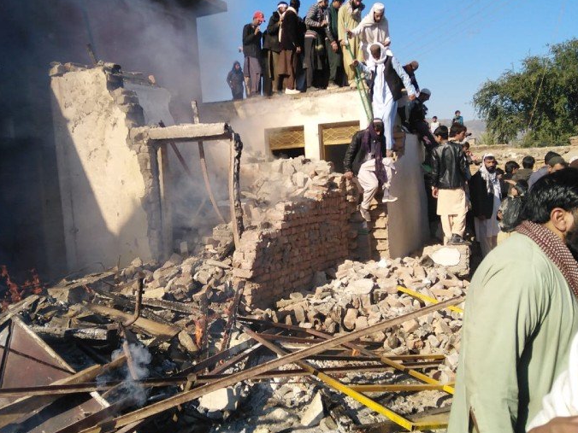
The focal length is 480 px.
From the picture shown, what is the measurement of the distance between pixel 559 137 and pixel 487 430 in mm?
27374

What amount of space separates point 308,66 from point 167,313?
7079 millimetres

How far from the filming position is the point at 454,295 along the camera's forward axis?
6.66 meters

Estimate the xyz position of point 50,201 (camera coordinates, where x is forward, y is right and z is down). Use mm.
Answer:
(9982, -5047, -309)

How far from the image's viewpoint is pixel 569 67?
25266mm

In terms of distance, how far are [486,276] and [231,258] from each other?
5.38 metres

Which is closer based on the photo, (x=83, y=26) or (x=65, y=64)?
(x=65, y=64)

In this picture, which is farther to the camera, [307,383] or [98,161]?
[98,161]

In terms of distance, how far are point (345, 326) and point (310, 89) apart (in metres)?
6.09

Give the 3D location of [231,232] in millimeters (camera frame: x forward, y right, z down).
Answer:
(7185, -874, 244)

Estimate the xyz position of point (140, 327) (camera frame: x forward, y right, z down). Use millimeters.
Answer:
(4692, -1464, 1096)

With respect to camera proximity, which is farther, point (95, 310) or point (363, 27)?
point (363, 27)

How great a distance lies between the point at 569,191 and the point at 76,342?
169 inches

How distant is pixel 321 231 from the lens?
7.70 meters

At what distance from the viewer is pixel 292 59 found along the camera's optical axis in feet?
34.8

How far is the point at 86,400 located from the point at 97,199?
20.5ft

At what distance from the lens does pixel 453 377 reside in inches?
187

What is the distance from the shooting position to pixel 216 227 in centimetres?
737

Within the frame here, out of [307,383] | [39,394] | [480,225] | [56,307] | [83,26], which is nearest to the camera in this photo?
[39,394]

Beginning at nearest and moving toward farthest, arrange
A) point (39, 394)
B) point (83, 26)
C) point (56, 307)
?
point (39, 394) < point (56, 307) < point (83, 26)

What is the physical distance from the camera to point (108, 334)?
4362mm

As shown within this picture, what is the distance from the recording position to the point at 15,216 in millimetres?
9740

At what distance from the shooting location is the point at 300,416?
14.1ft
